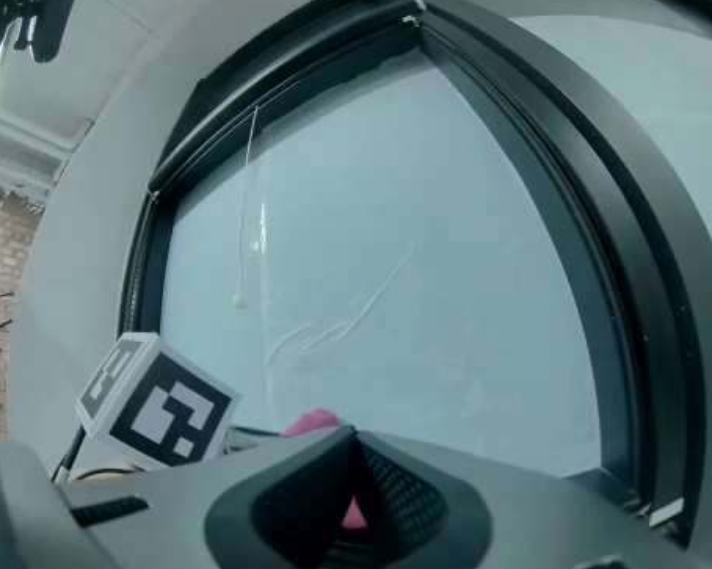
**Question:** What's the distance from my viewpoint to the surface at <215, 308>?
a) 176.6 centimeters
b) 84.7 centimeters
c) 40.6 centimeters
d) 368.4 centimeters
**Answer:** c

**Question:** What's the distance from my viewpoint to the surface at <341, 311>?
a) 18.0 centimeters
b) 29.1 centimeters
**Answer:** b

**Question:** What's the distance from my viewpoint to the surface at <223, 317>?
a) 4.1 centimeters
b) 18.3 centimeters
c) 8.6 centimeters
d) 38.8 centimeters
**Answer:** d

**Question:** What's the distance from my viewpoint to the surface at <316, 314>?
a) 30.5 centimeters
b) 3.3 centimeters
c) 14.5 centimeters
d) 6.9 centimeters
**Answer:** a

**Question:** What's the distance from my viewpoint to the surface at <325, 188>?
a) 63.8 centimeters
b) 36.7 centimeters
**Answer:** b

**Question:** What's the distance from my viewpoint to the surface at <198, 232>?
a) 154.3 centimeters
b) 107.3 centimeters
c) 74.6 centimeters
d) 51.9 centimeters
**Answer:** d

